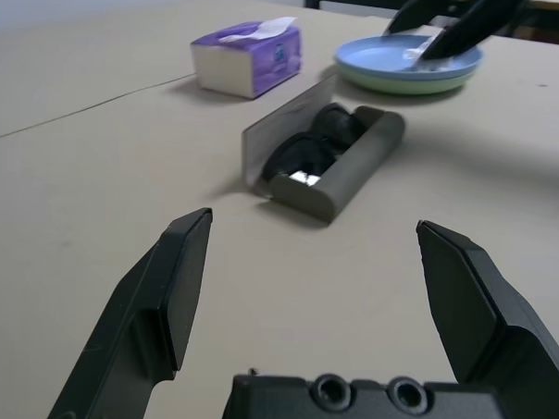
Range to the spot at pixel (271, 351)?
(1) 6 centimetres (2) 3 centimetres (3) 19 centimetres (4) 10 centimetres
(3) 19 centimetres
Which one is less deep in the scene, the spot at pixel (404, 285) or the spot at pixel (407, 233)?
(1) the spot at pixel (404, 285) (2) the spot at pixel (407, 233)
(1) the spot at pixel (404, 285)
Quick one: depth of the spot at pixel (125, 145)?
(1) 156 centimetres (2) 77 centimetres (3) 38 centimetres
(3) 38 centimetres
